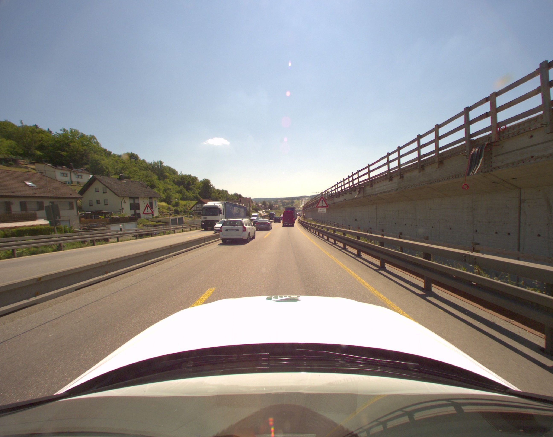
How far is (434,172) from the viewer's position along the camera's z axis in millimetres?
8815

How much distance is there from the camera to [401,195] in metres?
12.1

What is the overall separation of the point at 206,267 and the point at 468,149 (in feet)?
31.3

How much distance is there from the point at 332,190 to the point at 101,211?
53.2m

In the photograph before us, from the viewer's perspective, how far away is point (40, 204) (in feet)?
93.3

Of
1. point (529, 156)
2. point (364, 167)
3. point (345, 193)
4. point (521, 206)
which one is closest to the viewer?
point (529, 156)

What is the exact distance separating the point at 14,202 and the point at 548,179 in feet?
149

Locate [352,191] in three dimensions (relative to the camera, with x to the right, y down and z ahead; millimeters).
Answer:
(6688, -2327, 19234)

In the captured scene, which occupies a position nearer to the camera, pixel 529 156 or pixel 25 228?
pixel 529 156

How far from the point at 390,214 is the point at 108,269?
50.3 feet

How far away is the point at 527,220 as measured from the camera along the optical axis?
642 centimetres

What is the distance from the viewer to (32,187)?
96.7 ft

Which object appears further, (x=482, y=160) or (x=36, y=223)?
(x=36, y=223)

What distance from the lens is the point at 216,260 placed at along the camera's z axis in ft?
25.3

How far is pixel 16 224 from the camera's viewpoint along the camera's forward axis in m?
24.7

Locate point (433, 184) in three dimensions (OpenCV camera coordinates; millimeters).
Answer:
(6658, -1390, 8979)

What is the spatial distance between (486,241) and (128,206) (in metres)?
61.5

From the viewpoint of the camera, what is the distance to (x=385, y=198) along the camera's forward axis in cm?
1416

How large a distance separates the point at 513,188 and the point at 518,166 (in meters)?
1.49

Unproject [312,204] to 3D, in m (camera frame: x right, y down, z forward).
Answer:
(7.55, -2.83, 48.42)

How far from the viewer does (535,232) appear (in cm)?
623

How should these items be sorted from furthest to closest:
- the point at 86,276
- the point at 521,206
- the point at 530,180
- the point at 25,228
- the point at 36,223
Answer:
1. the point at 36,223
2. the point at 25,228
3. the point at 521,206
4. the point at 530,180
5. the point at 86,276

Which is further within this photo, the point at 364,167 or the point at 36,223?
the point at 36,223
